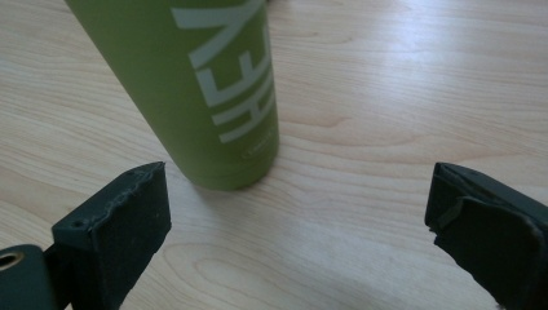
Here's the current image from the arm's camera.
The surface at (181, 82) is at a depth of 0.102 meters.
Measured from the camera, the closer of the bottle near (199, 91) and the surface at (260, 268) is the bottle near (199, 91).
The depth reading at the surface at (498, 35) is 0.241 meters.
